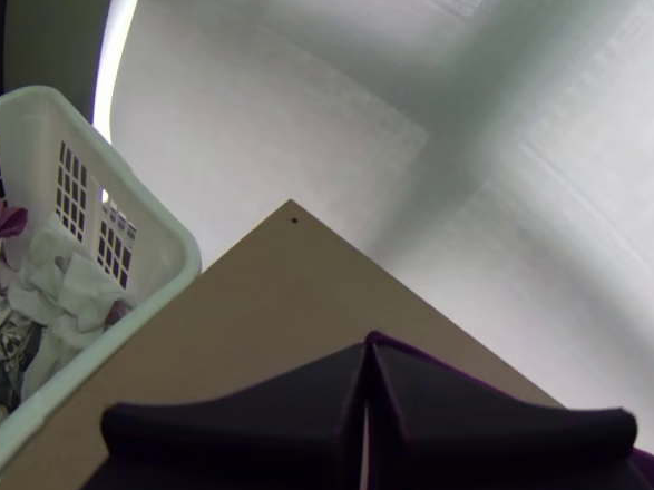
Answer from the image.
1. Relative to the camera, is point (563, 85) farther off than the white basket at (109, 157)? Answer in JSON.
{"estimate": false}
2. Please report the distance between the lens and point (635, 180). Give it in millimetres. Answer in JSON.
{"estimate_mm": 299}
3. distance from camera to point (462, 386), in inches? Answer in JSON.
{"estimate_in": 2.4}
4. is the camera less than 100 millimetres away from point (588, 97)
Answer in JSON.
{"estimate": false}
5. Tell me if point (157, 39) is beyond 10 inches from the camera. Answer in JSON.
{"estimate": true}
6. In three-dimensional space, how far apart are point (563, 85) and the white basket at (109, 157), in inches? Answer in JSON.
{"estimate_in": 18.7}
